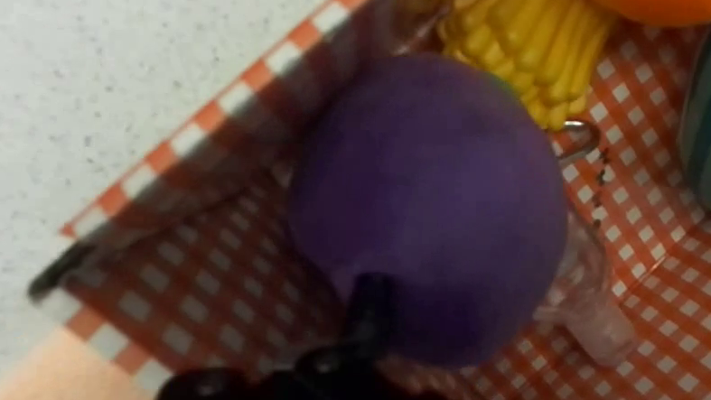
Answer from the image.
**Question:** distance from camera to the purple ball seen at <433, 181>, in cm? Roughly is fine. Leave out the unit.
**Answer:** 15

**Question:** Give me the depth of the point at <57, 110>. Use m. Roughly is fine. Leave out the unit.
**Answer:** 0.21

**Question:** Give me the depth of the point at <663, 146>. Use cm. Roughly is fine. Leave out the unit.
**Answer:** 23

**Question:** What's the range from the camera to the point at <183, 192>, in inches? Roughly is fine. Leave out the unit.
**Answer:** 5

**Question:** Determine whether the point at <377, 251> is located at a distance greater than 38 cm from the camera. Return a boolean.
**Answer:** False

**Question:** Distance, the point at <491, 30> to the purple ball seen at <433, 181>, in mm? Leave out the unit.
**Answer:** 78

